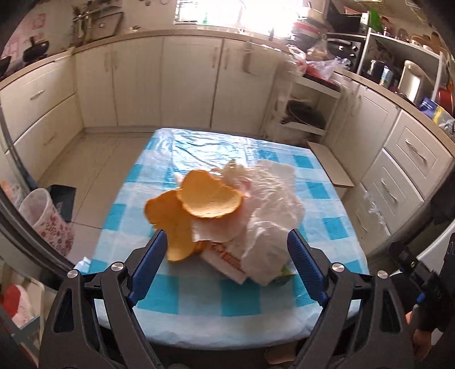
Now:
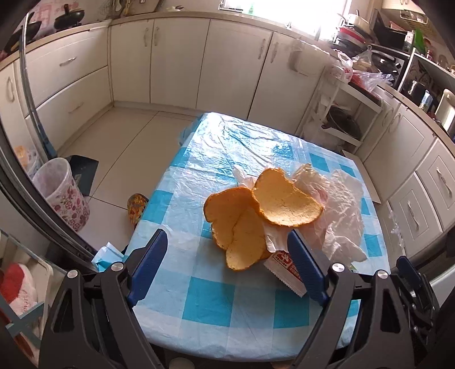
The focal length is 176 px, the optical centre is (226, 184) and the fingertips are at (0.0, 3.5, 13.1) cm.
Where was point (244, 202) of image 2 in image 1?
[177, 202]
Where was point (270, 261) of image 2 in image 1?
[206, 252]
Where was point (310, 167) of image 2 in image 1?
[234, 162]
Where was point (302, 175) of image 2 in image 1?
[227, 171]
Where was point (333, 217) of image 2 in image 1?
[255, 204]
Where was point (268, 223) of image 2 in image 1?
[194, 217]
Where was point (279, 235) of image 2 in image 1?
[206, 227]
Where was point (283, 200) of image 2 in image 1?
[212, 196]
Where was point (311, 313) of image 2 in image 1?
[263, 302]
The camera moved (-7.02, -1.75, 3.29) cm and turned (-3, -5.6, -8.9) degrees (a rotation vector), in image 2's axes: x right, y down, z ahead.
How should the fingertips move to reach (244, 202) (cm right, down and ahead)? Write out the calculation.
In image 1: (177, 202)
Lens distortion: small
Without the rotation = (177, 202) rotated by (3, 5.6, 8.9) degrees = (194, 186)
Disparity in x = 194 - 244 = -50 px
Pixels from centre = 194 - 226 = -32 px
Depth = (focal length * move right - pixels from centre * move ahead) / disparity = (176 * (-7.02) - (-32) * 3.29) / (-50) = (-1235.52 - (-105.28)) / (-50) = -1130.24 / (-50) = 22.6 cm
Right of the camera = (x - centre x) * depth / focal length = (244 - 226) * 22.6 / 176 = 2.3 cm
Down from the camera = (y - centre y) * depth / focal length = (202 - 184) * 22.6 / 176 = 2.3 cm
Offset = (right, down, depth) - fingertips = (2.3, 2.3, 22.6) - (0.0, 3.5, 13.1) = (2.3, -1.2, 9.5) cm
Between the fingers? no
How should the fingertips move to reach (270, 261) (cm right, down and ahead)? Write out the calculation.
In image 1: (206, 252)
Lens distortion: too large to triangulate
Depth by eye ≈ 18.4 cm
Right of the camera ≈ 5.0 cm
Down from the camera ≈ 8.9 cm
Offset = (right, down, depth) - fingertips = (5.0, 8.9, 18.4) - (0.0, 3.5, 13.1) = (5.0, 5.4, 5.3) cm
Between the fingers? no
